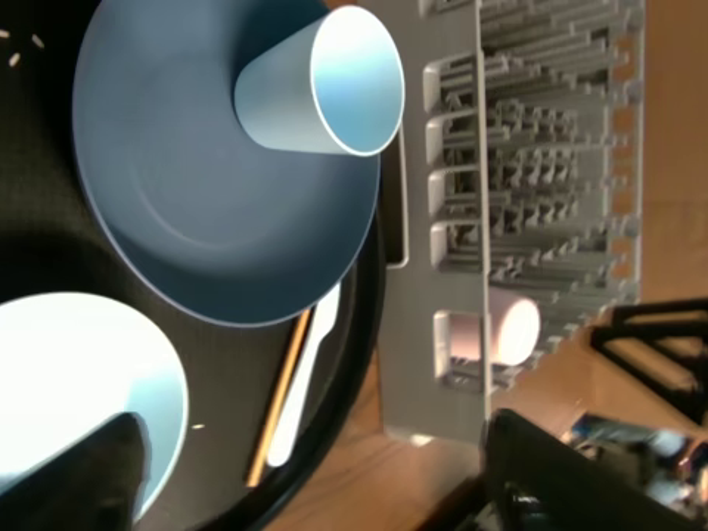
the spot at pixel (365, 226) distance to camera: 32.7 cm.
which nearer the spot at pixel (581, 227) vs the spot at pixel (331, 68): The spot at pixel (331, 68).
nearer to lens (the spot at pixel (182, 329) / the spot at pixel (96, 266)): The spot at pixel (96, 266).
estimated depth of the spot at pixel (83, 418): 23.6 cm.
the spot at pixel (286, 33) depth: 29.6 cm.
